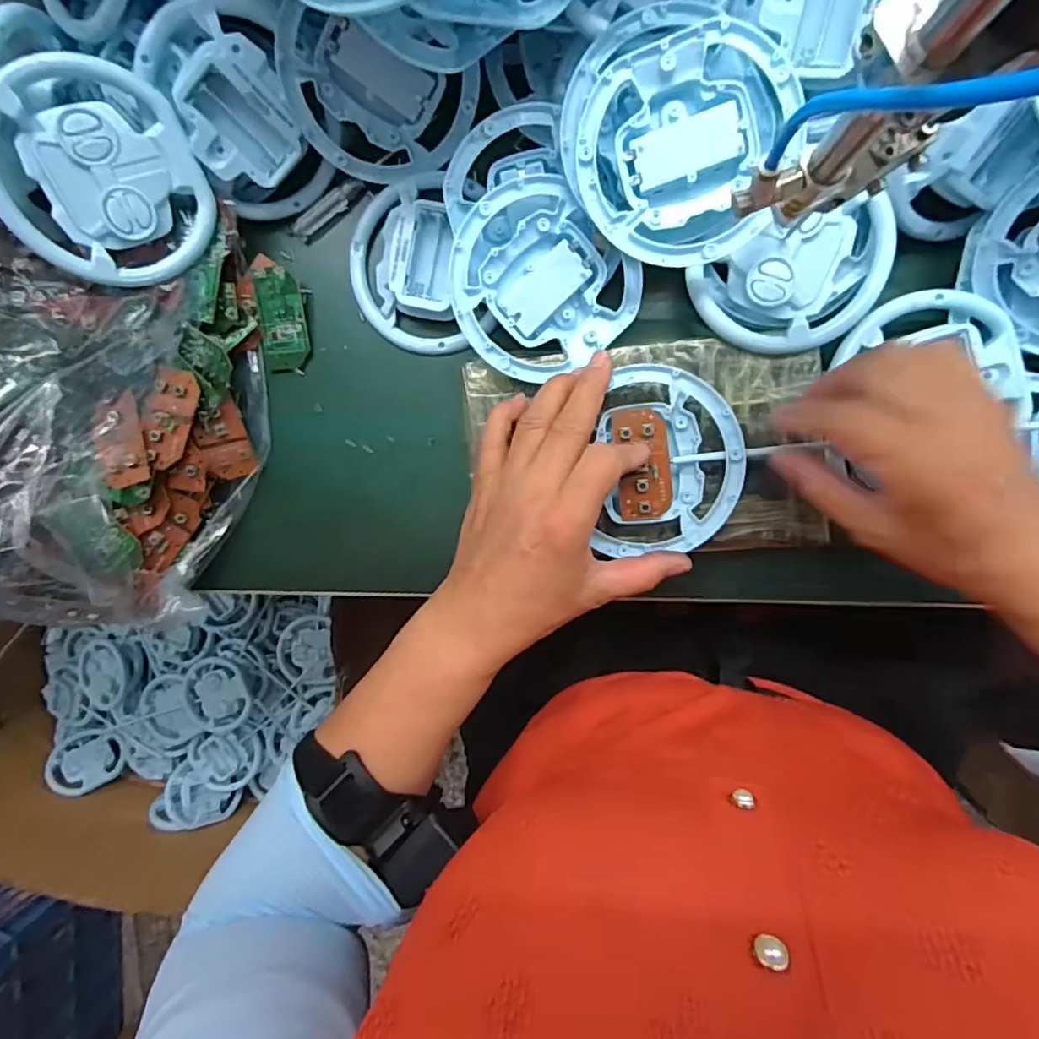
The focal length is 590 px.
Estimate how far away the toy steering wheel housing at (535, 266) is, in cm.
33.1
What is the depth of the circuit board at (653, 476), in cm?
32.7
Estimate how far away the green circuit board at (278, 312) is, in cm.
37.3
